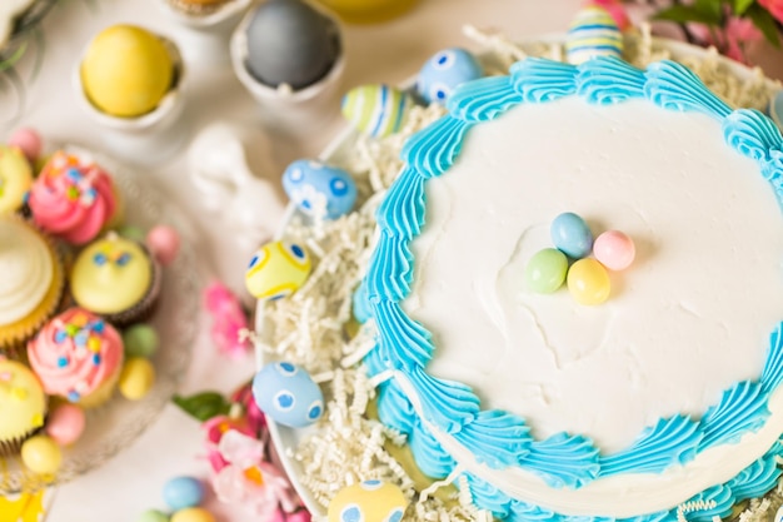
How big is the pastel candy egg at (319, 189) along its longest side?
3.7cm

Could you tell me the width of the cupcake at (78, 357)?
4.7cm

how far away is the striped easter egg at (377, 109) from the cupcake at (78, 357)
18.9cm

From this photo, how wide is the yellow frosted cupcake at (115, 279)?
4.5cm

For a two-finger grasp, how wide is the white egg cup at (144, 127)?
4.6cm

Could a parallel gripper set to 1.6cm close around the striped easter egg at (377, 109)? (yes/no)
No

